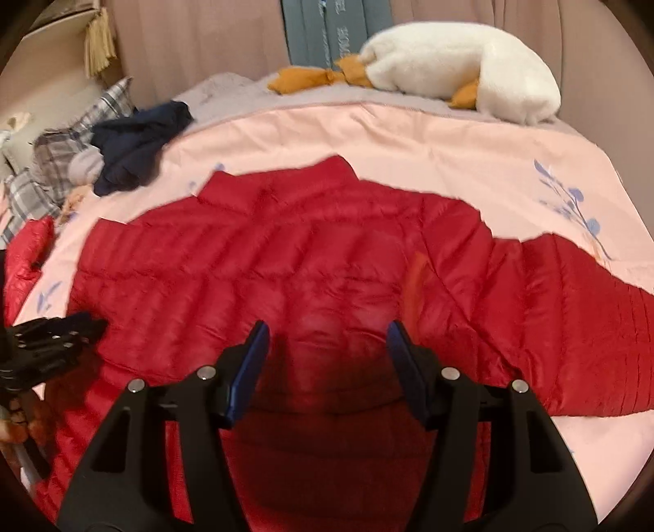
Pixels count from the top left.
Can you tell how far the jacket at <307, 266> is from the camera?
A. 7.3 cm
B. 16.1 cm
B

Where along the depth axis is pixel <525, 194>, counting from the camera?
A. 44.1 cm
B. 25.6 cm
B

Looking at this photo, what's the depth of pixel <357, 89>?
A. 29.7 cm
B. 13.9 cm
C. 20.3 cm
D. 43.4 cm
D

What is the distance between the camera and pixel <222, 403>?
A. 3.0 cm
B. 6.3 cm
B

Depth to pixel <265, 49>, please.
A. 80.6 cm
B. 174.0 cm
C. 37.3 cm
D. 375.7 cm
A

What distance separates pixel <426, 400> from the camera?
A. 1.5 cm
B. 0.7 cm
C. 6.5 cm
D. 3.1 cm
C

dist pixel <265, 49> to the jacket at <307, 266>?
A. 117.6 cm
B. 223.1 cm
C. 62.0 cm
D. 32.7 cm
A

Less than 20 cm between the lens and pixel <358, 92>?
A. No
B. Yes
A

